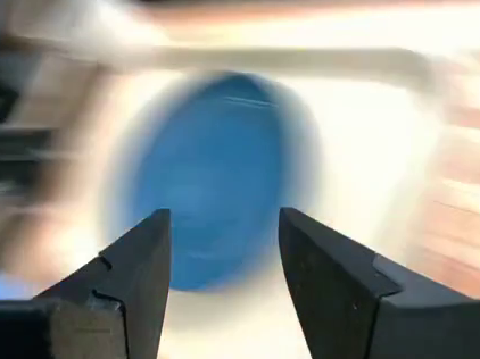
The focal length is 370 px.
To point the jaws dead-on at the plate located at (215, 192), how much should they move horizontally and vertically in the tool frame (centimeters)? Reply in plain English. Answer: To center the plate located at (215, 192) on the tool axis, the gripper moves 1.1 centimeters to the right and 11.0 centimeters down.
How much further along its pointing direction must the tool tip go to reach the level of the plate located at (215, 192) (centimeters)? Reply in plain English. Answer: The along-axis distance from the fingertips to the plate located at (215, 192) works out to 24.9 centimeters.
